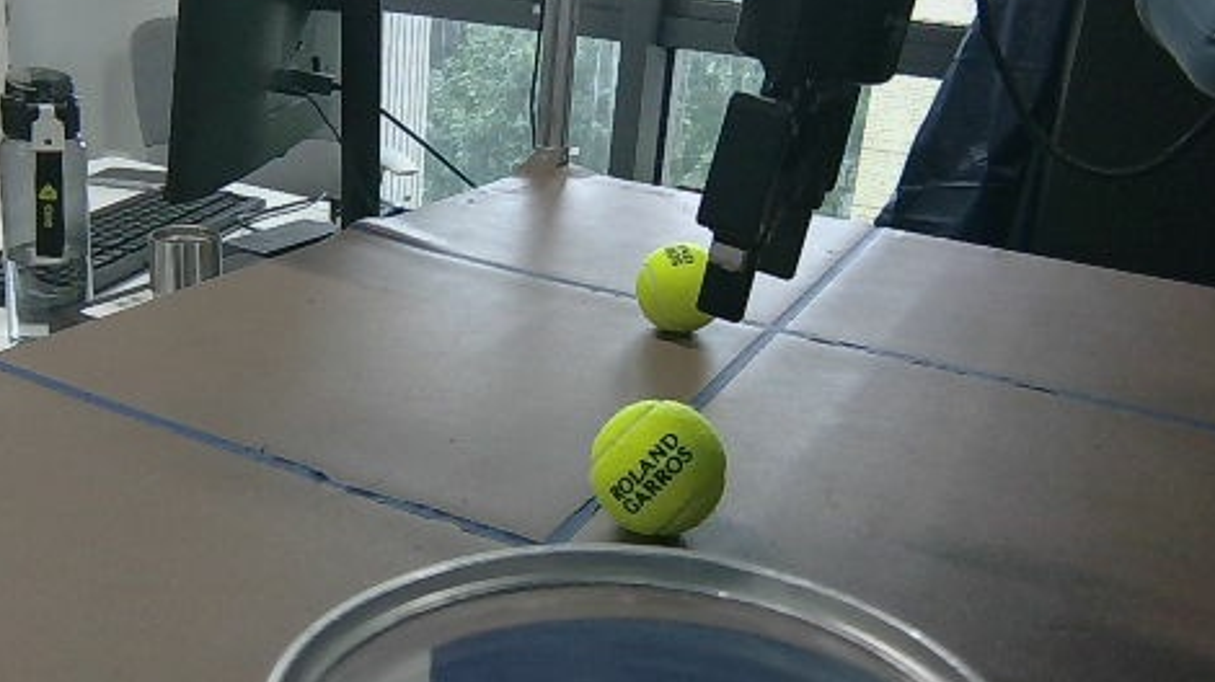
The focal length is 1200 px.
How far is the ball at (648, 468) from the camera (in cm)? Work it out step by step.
Physical span ≈ 6.6 cm
Endpoints: (590, 468), (725, 468)
Span in pixels = 725 - 590 = 135 px
Depth = focal length · physical span / span in pixels = 1200 · 6.6 / 135 = 58.7 cm
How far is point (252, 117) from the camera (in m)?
1.116
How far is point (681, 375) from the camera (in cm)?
82.6
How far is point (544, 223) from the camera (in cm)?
118.3
